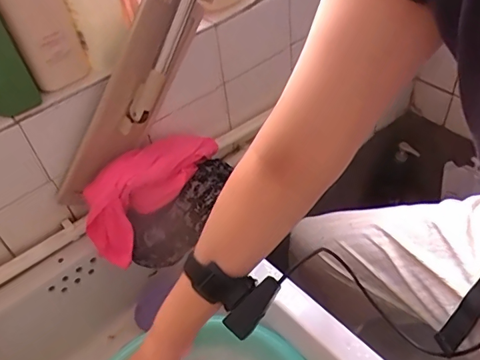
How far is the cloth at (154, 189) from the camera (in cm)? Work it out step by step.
Edge pixels: (207, 137), (110, 263)
Real size ~ 22.8 cm
Size in pixels = sqrt((207 - 110)**2 + (263 - 137)**2) = 159 px
Focal length ~ 460 px
Distance from the camera = focal length * real size / size in pixels = 460 * 22.8 / 159 = 66.0 cm
